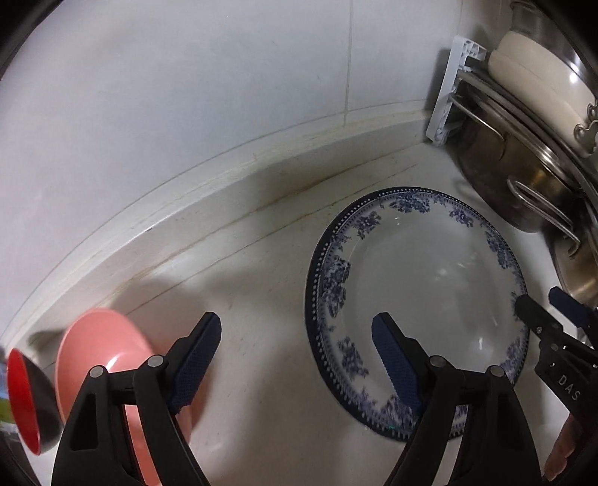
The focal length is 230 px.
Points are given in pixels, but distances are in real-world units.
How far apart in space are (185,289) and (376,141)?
224 mm

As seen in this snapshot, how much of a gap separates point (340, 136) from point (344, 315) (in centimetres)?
14.7

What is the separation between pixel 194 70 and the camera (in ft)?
0.293

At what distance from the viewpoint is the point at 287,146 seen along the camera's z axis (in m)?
0.167

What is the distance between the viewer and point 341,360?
0.415ft

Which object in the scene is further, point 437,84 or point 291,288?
point 437,84

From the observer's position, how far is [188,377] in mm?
71

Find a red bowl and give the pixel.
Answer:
[22, 400]

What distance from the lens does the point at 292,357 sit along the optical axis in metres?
0.138

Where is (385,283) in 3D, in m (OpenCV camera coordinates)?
(0.066, 0.022, 0.159)

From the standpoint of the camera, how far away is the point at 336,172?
0.210 meters

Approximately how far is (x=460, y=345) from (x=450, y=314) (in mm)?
26

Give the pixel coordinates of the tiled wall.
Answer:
[224, 94]

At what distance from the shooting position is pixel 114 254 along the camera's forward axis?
0.137m

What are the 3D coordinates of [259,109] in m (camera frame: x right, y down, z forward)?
(-0.025, -0.099, 0.135)

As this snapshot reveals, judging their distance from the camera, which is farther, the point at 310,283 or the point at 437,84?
the point at 437,84

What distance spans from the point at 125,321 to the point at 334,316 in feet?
0.423

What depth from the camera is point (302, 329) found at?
5.80 inches

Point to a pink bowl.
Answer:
(101,359)
